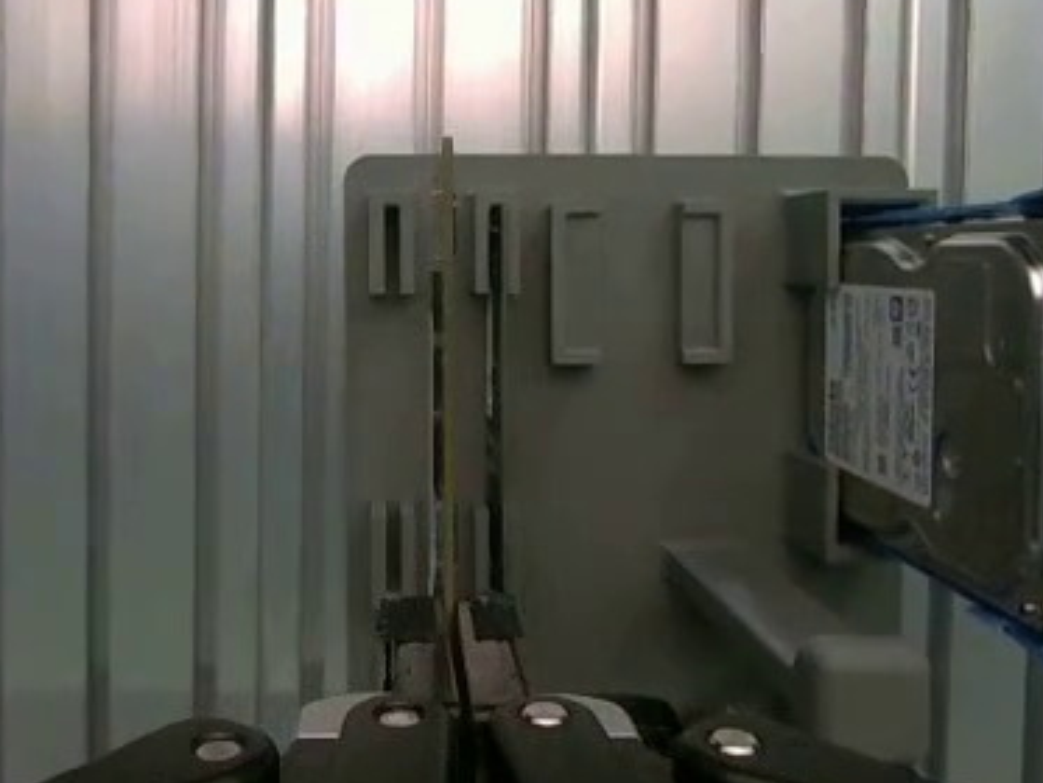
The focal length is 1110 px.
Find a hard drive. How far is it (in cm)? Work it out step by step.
Position in the image: (977, 437)
Endpoints: (978, 219), (978, 599)
Size in the image = 599 - 219 = 380 px
Physical size: about 10.2 cm
Depth = focal length * physical size / size in the image = 1110 * 10.2 / 380 = 29.8 cm
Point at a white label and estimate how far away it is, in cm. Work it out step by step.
Position in the image: (876, 325)
Endpoints: (876, 483), (881, 288)
Size in the image = sqrt((881 - 876)^2 + (483 - 288)^2) = 195 px
Physical size: about 6.1 cm
Depth = focal length * physical size / size in the image = 1110 * 6.1 / 195 = 34.7 cm
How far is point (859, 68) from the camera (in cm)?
41.3
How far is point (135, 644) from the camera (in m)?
0.407
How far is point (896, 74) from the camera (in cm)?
41.2
